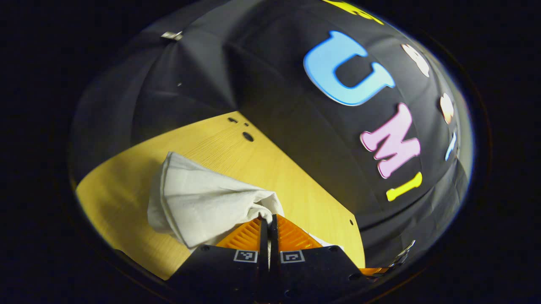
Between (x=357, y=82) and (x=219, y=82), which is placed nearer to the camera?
(x=357, y=82)

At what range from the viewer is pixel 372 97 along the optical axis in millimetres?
335

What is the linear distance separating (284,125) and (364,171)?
45.2 cm

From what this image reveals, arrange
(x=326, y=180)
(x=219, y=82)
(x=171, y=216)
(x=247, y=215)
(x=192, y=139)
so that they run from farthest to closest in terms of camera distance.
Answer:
1. (x=326, y=180)
2. (x=219, y=82)
3. (x=192, y=139)
4. (x=247, y=215)
5. (x=171, y=216)

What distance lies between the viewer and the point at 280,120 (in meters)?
0.546

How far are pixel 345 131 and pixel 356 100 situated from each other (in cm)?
14.4

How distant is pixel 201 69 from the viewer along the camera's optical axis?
0.403 m

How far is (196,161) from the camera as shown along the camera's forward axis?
254mm

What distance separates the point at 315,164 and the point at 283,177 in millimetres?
219

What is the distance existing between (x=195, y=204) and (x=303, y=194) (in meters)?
0.465

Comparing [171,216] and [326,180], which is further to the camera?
[326,180]

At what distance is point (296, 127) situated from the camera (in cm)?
53.9

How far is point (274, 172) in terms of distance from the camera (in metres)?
0.472

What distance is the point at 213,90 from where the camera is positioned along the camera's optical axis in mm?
507

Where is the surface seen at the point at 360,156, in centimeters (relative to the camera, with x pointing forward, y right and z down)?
(49.4, 39.2, 0.7)

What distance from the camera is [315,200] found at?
53.3 centimetres

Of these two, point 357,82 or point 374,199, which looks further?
point 374,199

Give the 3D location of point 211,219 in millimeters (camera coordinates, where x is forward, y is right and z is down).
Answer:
(94, -50, 62)

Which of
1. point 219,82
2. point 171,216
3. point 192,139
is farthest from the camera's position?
point 219,82

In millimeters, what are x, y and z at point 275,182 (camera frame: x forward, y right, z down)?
(425, 16, 102)

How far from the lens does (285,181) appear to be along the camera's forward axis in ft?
1.563

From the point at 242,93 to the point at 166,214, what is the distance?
56.5cm

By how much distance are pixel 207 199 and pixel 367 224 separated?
1160 mm
